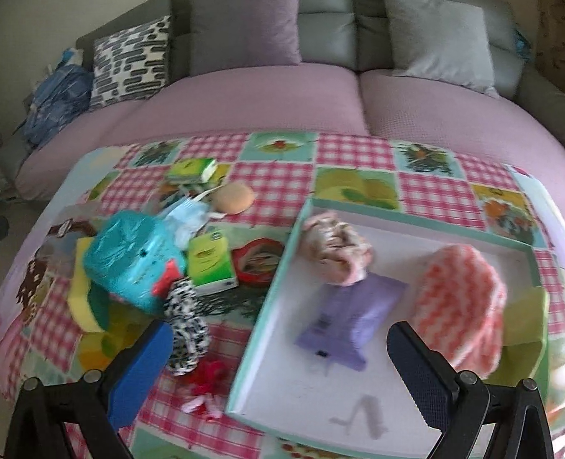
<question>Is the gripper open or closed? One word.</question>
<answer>Open</answer>
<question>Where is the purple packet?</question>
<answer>The purple packet is in the white tray with the green rim.</answer>
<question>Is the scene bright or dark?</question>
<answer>The scene is brightly lit.</answer>
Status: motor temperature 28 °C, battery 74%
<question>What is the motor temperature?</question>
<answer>28 °C</answer>
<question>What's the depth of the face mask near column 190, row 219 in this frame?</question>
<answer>0.302 m</answer>
